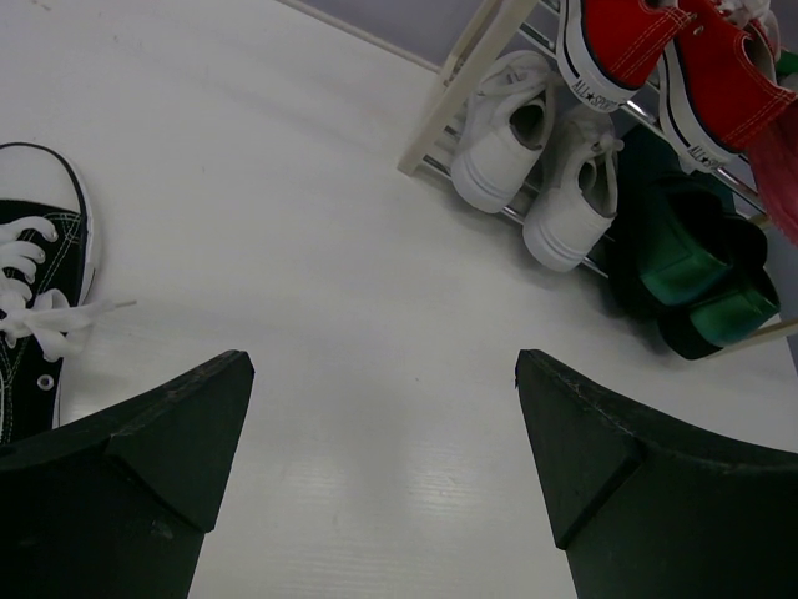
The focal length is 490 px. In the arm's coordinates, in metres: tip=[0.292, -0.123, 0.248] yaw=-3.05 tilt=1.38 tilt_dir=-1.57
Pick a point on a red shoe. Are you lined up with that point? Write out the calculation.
Red shoe: at (721, 96)
Going straight down, the gripper lands at: (249, 469)
Offset right in the image ~ 0.253 m
Offset up in the image ~ 0.236 m
Image right, in the arm's axes = (cos(yaw), sin(yaw)) = (cos(-3.05), sin(-3.05)) = (-0.996, -0.091)
Image up, in the arm's axes = (-sin(yaw), cos(yaw)) = (0.091, -0.996)
Move = offset right * image right + offset up * image up = 0.253 * (-0.996, -0.091) + 0.236 * (0.091, -0.996) = (-0.231, -0.258) m
Target = tip + move = (0.292, -0.123) + (-0.231, -0.258) = (0.061, -0.381) m
Distance to move = sqrt((-0.231)**2 + (-0.258)**2) = 0.346 m
Lined up (within 0.02 m)? 0.346 >= 0.02, so no
